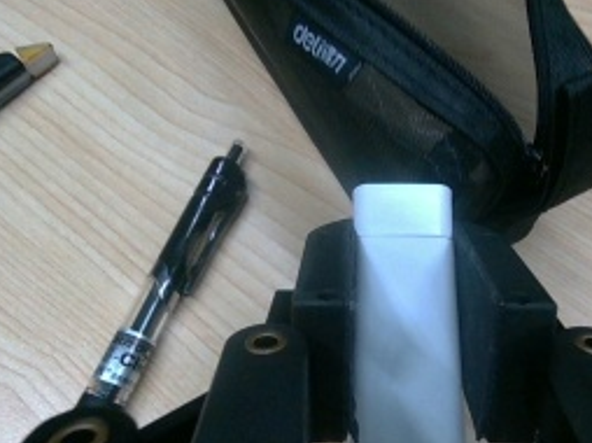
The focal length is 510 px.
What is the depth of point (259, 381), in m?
0.065
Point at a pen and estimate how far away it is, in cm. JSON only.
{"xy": [215, 201], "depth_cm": 16.8}
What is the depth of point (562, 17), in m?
0.131
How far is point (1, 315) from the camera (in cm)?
15.6
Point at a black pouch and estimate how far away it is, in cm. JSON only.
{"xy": [404, 120], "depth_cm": 12.6}
